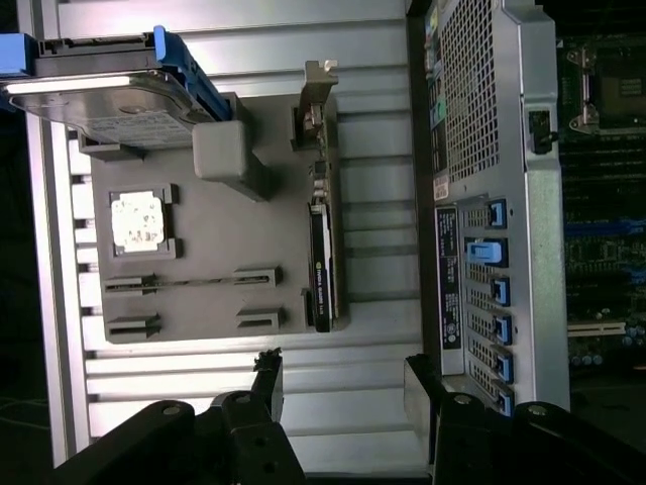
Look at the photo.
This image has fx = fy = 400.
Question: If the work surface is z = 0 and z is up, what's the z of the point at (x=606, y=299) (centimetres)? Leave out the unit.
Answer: 1.8

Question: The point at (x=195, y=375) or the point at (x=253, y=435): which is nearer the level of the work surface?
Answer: point at (x=195, y=375)

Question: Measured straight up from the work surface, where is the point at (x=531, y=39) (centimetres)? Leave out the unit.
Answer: 16.9

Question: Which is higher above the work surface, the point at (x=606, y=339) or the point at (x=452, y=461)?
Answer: point at (x=452, y=461)

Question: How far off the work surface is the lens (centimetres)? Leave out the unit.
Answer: 35.3

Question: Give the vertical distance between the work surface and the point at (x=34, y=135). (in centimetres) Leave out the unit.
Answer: 0.0

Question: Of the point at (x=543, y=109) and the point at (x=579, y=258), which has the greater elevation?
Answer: point at (x=543, y=109)

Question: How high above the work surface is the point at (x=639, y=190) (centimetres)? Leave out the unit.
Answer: 1.9

